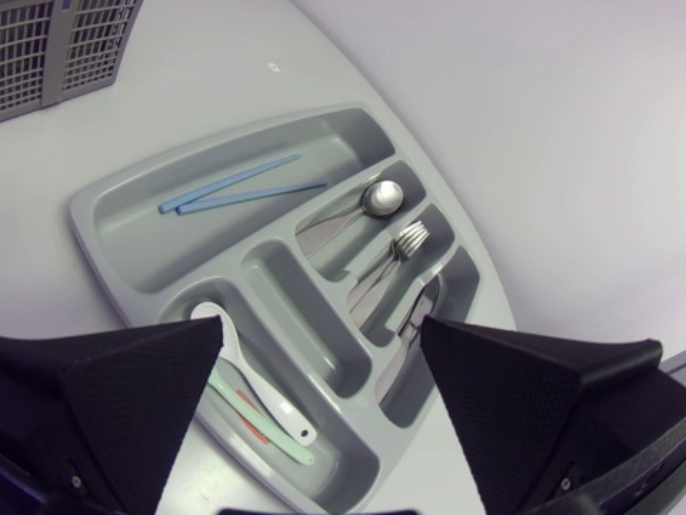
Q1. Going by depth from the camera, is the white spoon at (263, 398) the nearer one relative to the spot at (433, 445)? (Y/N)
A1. Y.

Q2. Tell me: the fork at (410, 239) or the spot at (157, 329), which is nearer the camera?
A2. The spot at (157, 329).

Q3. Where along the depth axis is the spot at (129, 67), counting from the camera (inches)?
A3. 9.2 in.

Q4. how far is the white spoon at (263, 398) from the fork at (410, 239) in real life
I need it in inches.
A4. 10.2 in.

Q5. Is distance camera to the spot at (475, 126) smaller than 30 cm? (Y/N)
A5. N.

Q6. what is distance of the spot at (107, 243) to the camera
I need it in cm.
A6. 17.7 cm.

